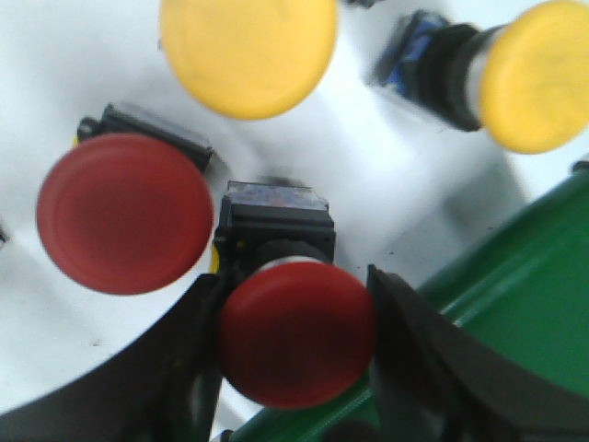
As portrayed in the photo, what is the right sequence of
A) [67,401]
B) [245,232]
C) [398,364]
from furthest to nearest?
1. [245,232]
2. [398,364]
3. [67,401]

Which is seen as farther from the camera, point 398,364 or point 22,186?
point 22,186

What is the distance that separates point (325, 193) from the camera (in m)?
0.195

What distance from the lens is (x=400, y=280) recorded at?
109mm

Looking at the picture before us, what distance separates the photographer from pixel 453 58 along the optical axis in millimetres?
138

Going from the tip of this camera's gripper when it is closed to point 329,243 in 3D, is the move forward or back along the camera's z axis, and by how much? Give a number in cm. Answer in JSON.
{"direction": "forward", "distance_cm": 2.1}

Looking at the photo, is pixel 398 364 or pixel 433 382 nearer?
pixel 433 382

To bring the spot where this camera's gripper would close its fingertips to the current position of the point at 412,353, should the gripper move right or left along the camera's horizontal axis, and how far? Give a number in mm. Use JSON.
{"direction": "right", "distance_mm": 21}

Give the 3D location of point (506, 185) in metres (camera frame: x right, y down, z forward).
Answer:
(0.099, -0.008, 0.213)

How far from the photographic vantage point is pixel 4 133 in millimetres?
160

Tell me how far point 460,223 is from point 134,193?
16.1cm

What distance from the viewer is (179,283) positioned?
0.193 m

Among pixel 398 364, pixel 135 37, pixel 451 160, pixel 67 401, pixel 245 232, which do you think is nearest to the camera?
pixel 67 401

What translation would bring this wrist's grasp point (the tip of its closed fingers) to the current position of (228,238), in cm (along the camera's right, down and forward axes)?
(-1.9, -2.2, 1.6)

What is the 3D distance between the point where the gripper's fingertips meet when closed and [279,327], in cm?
1.8

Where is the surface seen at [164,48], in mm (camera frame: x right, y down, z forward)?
(-28, -32, 96)

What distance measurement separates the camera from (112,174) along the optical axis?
9.9 cm

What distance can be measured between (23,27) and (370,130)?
0.130 m

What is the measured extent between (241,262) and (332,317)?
4.3 centimetres

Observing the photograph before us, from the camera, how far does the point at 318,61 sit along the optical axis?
102mm

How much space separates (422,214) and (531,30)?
0.355 ft

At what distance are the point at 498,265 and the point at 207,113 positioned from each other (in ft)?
0.376

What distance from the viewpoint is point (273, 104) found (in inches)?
4.10

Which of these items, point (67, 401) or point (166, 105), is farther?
point (166, 105)

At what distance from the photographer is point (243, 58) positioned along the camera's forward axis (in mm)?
98

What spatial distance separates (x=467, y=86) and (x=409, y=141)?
69 millimetres

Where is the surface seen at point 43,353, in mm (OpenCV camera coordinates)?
(-104, 62, 189)
